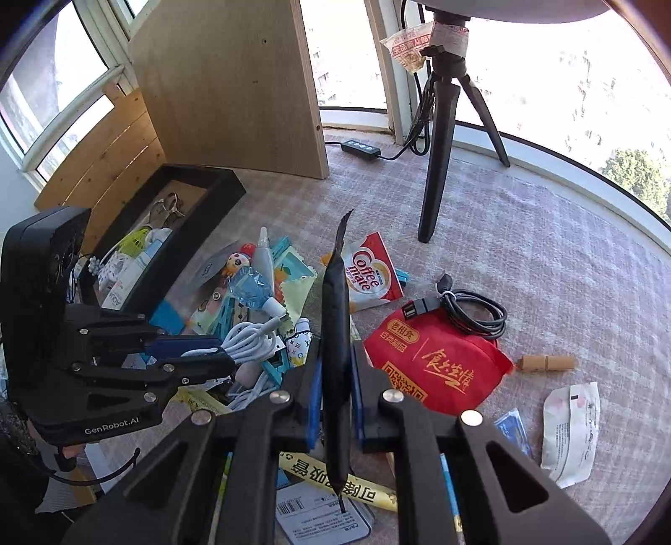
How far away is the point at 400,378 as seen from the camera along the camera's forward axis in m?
0.156

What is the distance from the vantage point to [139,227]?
41.3 centimetres

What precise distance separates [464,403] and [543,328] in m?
0.118

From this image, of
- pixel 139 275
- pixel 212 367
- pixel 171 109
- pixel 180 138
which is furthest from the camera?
pixel 180 138

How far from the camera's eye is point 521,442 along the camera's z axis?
0.136 meters

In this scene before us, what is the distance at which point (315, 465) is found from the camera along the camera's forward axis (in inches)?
5.47

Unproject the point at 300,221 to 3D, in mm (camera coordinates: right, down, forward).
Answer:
(-44, -72, 309)

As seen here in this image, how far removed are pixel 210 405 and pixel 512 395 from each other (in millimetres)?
251

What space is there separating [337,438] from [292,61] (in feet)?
1.125

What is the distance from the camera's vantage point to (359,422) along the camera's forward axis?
7.1 centimetres

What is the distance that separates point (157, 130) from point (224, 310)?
2.017 ft

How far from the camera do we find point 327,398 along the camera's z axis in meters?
0.106

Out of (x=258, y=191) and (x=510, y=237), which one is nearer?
(x=510, y=237)

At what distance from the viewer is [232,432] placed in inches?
2.53

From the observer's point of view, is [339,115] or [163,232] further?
[339,115]

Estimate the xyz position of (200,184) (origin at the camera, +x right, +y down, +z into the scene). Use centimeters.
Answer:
(-25.7, -18.0, 41.5)

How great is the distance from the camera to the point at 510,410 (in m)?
0.155
